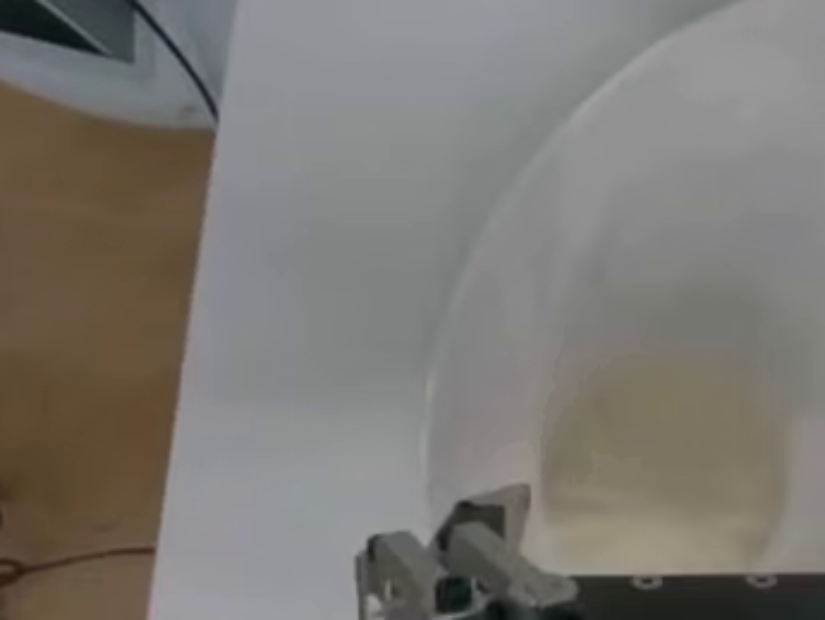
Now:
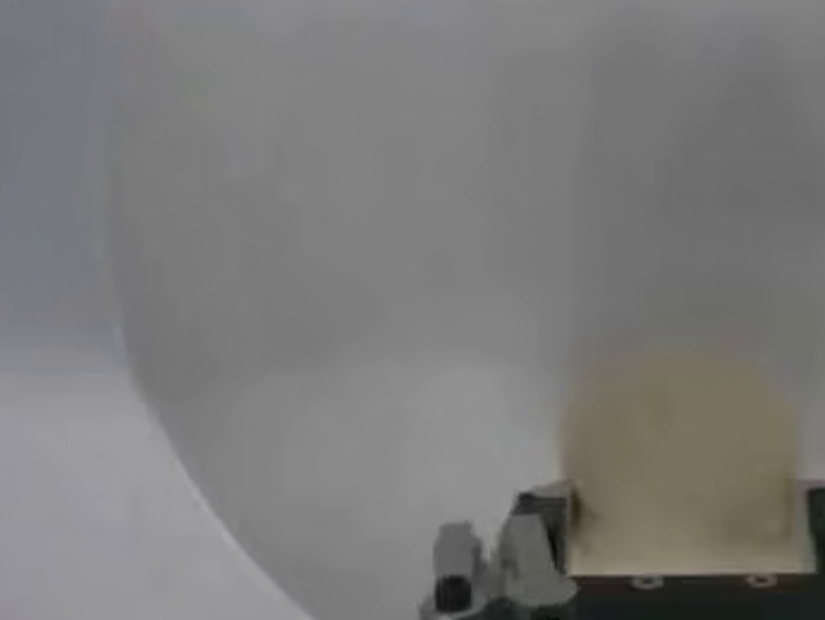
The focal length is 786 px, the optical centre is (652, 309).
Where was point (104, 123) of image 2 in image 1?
[426, 336]
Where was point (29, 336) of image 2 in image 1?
[333, 497]
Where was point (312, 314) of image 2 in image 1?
[562, 517]
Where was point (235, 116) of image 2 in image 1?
[534, 349]
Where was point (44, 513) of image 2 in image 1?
out of view
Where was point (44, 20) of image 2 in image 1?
[396, 249]
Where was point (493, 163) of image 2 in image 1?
[733, 415]
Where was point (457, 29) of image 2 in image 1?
[725, 303]
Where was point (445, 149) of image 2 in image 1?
[696, 398]
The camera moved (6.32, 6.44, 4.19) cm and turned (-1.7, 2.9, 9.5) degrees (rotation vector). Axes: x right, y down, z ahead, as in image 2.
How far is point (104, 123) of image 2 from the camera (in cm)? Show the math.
In image 1: (426, 336)
Lens distortion: small
Corrected for the turn = (426, 336) rotated by (1.7, -2.9, -9.5) degrees = (389, 354)
Parallax in x = 389 - 104 = 285 px
Pixels from centre = 389 - 652 = -263 px
Depth = (focal length · move right - pixels from centre · move ahead) / parallax = (786 · 6.32 - (-263) · 4.19) / 285 = (4967.52 - (-1101.97)) / 285 = 6069.49 / 285 = 21.3 cm
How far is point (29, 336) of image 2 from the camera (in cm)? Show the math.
In image 1: (333, 497)
Lens distortion: small
Corrected for the turn = (333, 497) rotated by (1.7, -2.9, -9.5) degrees = (323, 530)
Parallax in x = 323 - 29 = 294 px
Pixels from centre = 323 - 652 = -329 px
Depth = (focal length · move right - pixels from centre · move ahead) / parallax = (786 · 6.32 - (-329) · 4.19) / 294 = (4967.52 - (-1378.51)) / 294 = 6346.03 / 294 = 21.6 cm
